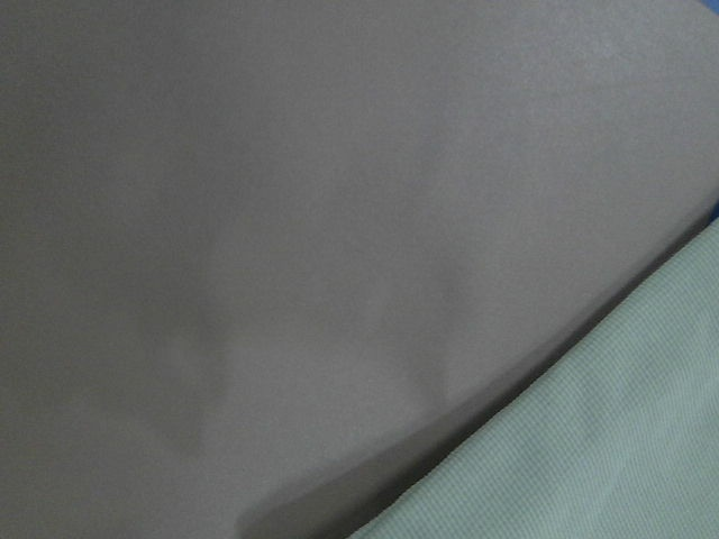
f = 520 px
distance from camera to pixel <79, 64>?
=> 163 millimeters
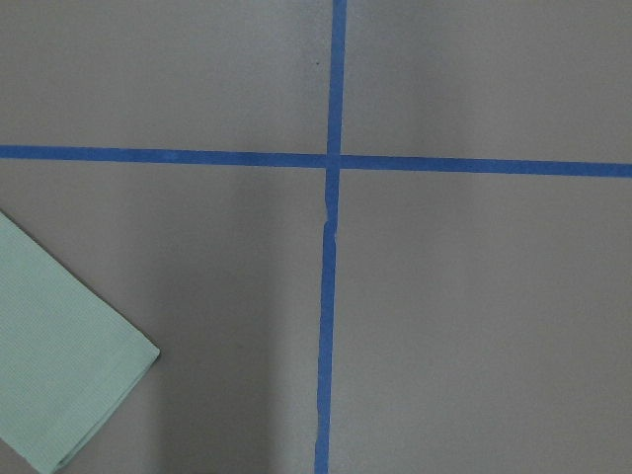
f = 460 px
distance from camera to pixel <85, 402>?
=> 336 millimeters
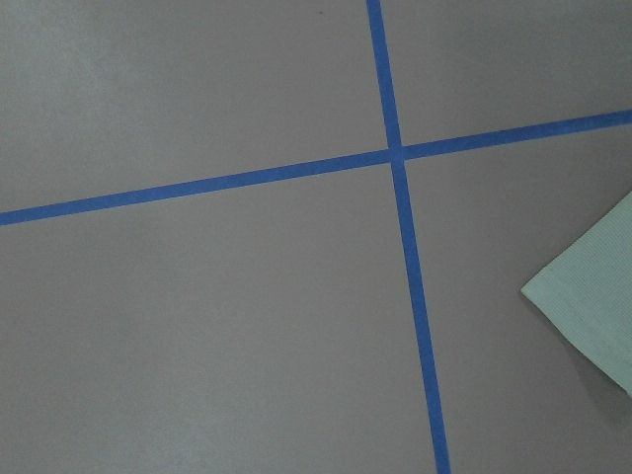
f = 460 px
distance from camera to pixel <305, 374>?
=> 345 millimeters
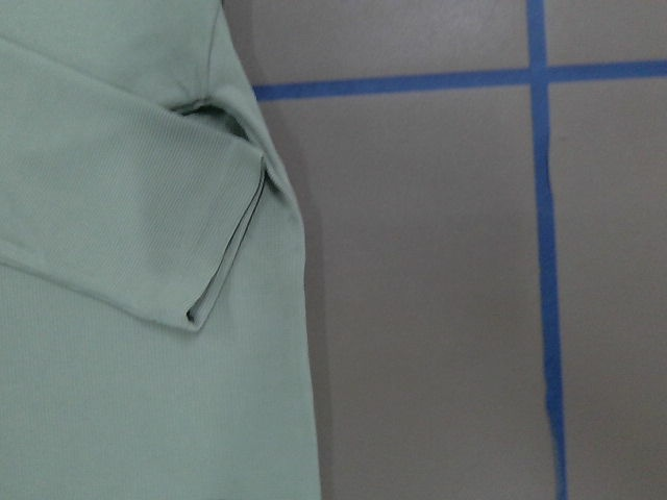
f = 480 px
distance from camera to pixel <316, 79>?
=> 290 millimeters
